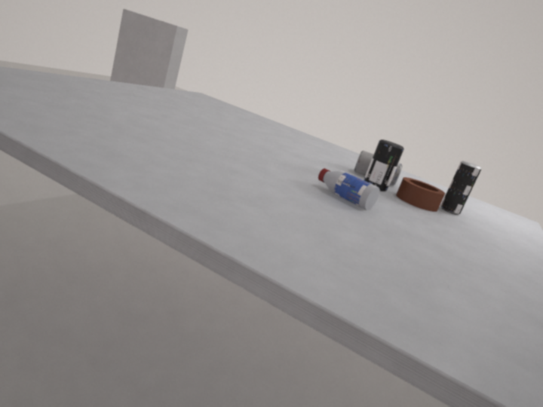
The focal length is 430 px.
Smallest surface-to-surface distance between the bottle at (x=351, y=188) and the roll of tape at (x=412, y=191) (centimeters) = 20
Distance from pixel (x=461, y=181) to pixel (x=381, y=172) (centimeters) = 20
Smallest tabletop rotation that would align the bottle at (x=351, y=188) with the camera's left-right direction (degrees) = 40
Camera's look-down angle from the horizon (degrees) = 18
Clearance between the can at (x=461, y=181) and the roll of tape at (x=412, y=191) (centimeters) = 2
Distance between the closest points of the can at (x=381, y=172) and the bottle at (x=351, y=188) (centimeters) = 18
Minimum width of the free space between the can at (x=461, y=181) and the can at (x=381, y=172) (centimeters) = 15
